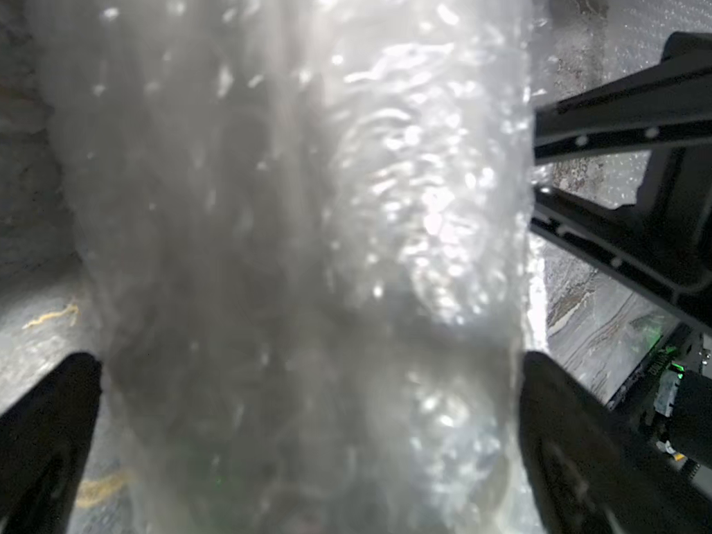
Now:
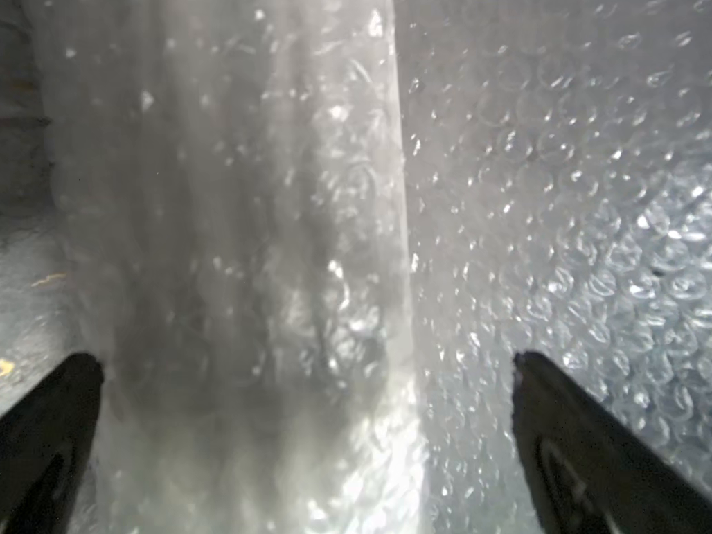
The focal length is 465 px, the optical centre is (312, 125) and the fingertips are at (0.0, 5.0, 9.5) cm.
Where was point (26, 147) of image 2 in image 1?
[16, 167]
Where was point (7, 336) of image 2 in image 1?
out of view
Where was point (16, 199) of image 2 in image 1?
[4, 228]
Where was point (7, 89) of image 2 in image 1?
out of view
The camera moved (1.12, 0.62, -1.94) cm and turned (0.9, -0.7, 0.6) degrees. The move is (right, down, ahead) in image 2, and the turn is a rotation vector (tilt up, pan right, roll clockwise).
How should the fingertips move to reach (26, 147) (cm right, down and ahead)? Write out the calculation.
In image 1: (16, 167)
Lens distortion: small
With the camera's turn undone = (16, 167) rotated by (-0.9, 0.7, -0.6) degrees = (24, 177)
Parallax in y = 177 − 147 = 30 px
Pixels from centre = 177 − 125 = 52 px
Depth = (focal length × move down − pixels from centre × move ahead) / parallax = (465 × 0.62 − 52 × (-1.94)) / 30 = (288.3 − (-100.88)) / 30 = 389.18 / 30 = 13.0 cm
Right of the camera = (x − centre x) × depth / focal length = (26 − 312) × 13.0 / 465 = -8.0 cm
Down from the camera = (y − centre y) × depth / focal length = (147 − 125) × 13.0 / 465 = 0.6 cm
Offset = (right, down, depth) − fingertips = (-8.0, 0.6, 13.0) − (0.0, 5.0, 9.5) = (-8.0, -4.4, 3.5) cm
If I closed now, would that point be between the fingertips? no
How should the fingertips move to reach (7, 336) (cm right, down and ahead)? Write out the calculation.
In image 1: out of view, so can't triangulate
Estimated depth ≈ 13.1 cm
Right of the camera ≈ -8.6 cm
Down from the camera ≈ 5.6 cm
Offset = (right, down, depth) − fingertips = (-8.6, 5.6, 13.1) − (0.0, 5.0, 9.5) = (-8.6, 0.6, 3.6) cm
If I closed now, would that point be between the fingertips? no
